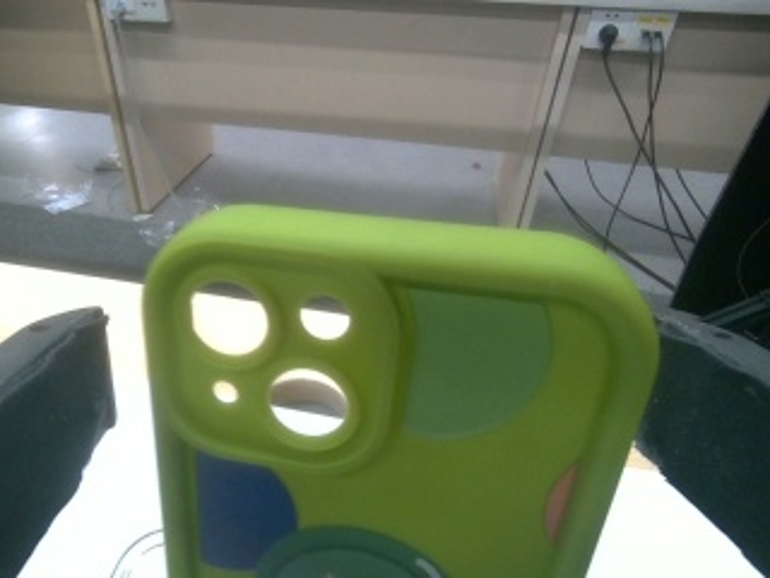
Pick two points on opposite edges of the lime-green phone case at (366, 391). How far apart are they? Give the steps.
True size: about 6.9 cm
Edges: (152, 391), (648, 391)
Size in the image = 648 - 152 = 496 px
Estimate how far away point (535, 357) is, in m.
0.075
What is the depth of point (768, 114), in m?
0.901
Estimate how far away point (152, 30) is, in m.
1.396
